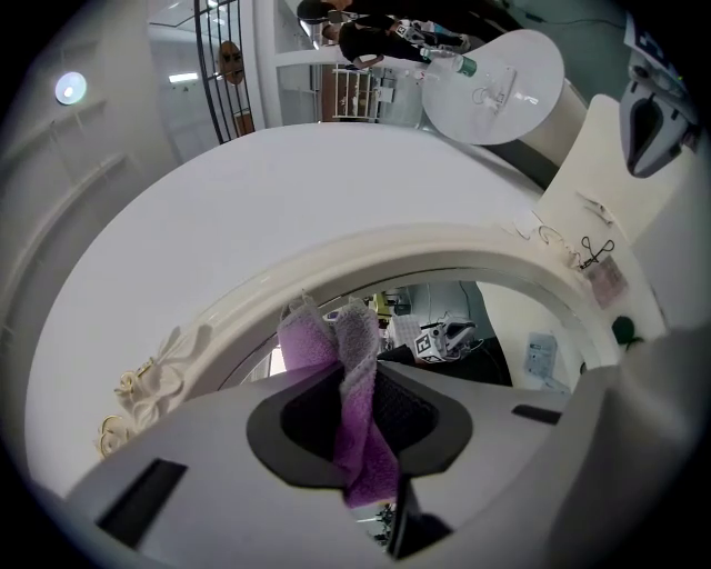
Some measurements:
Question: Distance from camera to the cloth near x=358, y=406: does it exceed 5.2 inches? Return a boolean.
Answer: false

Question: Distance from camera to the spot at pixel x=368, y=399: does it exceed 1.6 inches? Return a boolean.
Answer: true

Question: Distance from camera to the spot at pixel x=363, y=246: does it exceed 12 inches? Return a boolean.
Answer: false

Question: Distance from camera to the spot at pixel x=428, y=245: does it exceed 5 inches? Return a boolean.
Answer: true

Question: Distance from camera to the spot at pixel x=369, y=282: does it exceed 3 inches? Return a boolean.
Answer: true

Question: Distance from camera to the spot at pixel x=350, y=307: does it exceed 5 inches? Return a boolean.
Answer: false

